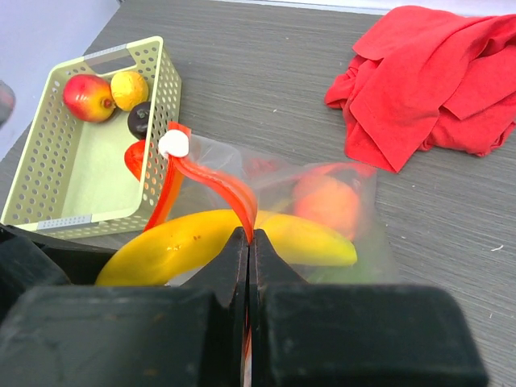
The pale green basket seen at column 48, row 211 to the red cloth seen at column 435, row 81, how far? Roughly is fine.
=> Roughly 53 cm.
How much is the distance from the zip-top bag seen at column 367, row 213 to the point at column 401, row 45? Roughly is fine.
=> Estimated: 18 cm.
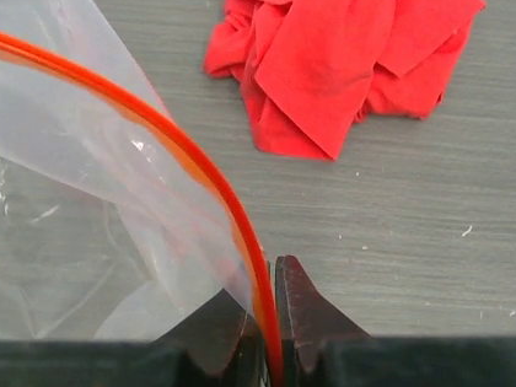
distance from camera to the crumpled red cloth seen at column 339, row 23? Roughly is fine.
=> 34 cm or so.
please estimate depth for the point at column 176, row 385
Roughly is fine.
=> 4 cm, roughly.
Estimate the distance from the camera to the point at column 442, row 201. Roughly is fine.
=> I'd say 40 cm.
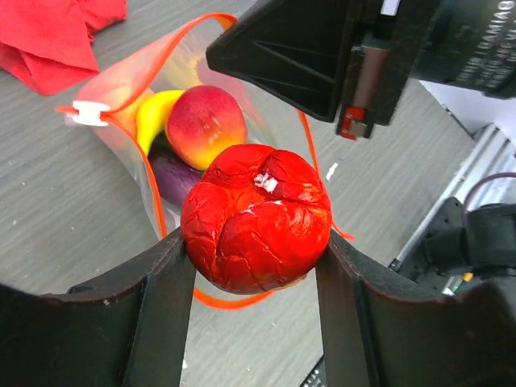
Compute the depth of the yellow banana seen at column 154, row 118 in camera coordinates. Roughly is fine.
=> Maybe 30 cm.
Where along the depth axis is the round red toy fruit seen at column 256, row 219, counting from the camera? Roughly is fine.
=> I'd estimate 11 cm.
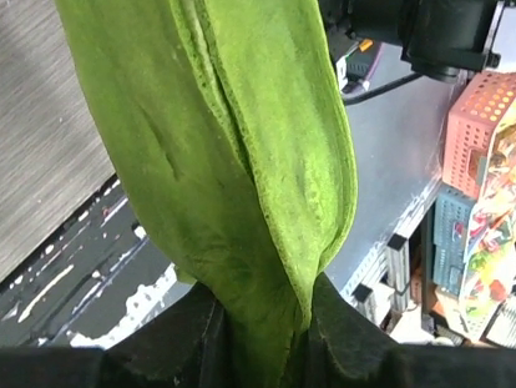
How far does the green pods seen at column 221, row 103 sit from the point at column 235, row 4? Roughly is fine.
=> The distance is about 2 cm.
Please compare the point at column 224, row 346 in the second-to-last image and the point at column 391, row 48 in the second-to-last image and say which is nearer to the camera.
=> The point at column 391, row 48 in the second-to-last image is the nearer one.
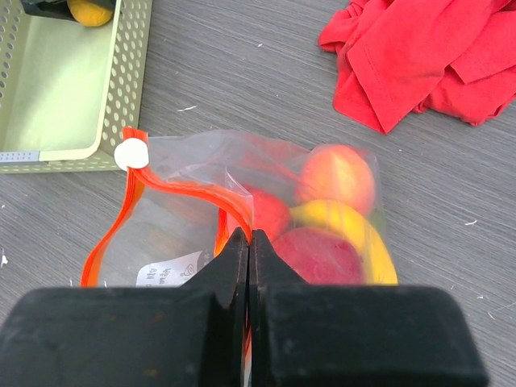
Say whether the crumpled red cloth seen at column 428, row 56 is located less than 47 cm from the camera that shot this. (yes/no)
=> yes
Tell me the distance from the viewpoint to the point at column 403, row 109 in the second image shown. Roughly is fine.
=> Estimated at 40 cm.
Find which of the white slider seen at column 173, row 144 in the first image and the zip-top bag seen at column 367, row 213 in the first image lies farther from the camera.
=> The zip-top bag is the more distant one.
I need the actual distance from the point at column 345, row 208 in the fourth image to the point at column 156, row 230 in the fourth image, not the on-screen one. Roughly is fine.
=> ~5 cm
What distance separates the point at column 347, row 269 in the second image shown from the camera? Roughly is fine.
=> About 38 cm.
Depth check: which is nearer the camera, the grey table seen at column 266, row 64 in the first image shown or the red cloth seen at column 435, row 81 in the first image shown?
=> Looks like the red cloth.
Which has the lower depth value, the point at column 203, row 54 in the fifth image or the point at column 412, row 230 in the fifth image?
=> That would be the point at column 412, row 230 in the fifth image.
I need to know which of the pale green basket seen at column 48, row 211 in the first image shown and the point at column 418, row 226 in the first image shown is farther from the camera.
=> I think the pale green basket seen at column 48, row 211 in the first image shown.
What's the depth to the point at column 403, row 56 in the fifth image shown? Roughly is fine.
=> Close to 30 cm.
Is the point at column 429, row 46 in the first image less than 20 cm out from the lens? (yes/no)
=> no
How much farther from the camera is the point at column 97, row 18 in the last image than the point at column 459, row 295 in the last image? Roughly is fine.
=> Estimated 11 cm.
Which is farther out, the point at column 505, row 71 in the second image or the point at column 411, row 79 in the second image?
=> The point at column 505, row 71 in the second image is farther.
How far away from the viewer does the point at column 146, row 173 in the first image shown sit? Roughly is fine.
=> About 38 cm.
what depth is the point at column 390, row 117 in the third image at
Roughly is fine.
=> That's 13 cm.
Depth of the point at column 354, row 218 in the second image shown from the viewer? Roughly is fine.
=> I'd say 39 cm.
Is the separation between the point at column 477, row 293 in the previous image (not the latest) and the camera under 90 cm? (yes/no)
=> no
